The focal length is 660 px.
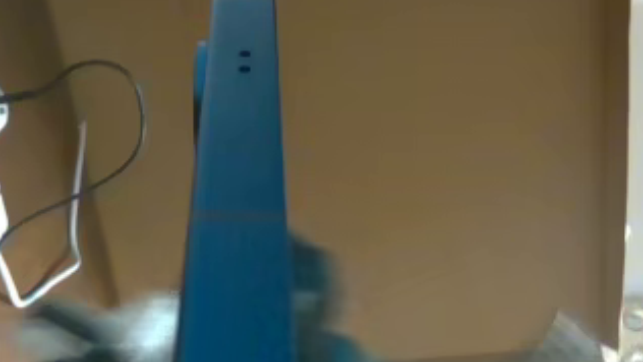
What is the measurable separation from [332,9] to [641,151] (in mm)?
2226

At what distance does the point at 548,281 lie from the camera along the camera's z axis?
3.404 ft

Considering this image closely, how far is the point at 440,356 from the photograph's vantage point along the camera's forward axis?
1.07 m

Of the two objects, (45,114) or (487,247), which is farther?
(487,247)

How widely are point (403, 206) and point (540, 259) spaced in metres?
0.22

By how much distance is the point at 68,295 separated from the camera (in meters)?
0.83

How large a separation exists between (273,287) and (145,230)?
3.210ft

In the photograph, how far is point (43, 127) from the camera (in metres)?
0.82

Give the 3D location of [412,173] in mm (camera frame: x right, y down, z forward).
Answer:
(129, -9, 986)

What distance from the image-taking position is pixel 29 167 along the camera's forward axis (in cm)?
76.2

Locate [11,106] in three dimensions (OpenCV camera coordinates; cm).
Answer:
(-35.8, -8.6, 73.4)

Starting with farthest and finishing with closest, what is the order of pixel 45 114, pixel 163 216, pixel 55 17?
pixel 163 216, pixel 55 17, pixel 45 114

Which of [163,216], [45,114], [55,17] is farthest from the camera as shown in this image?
[163,216]

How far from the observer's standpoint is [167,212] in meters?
1.01

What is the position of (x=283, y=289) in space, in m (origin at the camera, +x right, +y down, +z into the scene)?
(-0.005, 0.014, 0.083)

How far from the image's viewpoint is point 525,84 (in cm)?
95.8

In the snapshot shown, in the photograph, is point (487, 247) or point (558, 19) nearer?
point (558, 19)

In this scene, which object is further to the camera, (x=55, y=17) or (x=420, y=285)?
(x=420, y=285)

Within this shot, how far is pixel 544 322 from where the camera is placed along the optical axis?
105.7cm

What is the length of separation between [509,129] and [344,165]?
9.33 inches

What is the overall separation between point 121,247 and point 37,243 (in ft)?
0.90

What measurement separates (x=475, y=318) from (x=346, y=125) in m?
0.37

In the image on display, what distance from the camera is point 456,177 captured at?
0.99 m
